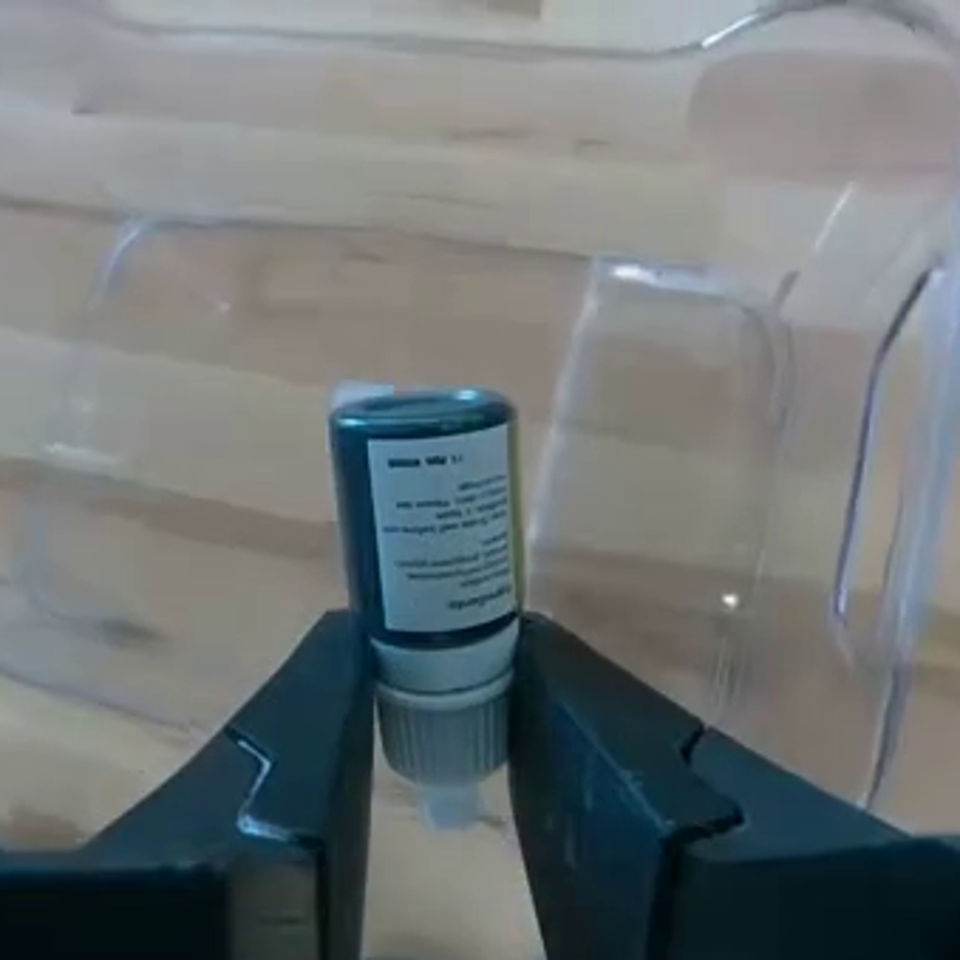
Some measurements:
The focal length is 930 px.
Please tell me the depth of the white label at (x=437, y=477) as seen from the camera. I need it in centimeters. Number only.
8.9

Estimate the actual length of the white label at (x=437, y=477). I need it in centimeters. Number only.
2.0

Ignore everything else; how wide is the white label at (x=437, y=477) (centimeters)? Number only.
1.4

